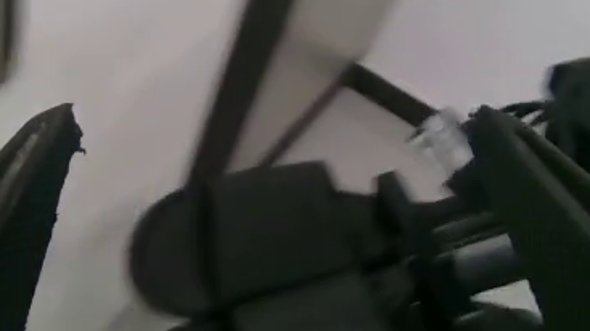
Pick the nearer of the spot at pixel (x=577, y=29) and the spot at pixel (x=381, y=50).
The spot at pixel (x=577, y=29)
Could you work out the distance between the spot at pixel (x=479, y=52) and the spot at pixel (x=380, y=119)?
0.31 meters
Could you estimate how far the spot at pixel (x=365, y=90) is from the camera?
1.51 meters
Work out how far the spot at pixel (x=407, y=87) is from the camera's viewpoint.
1.46 meters
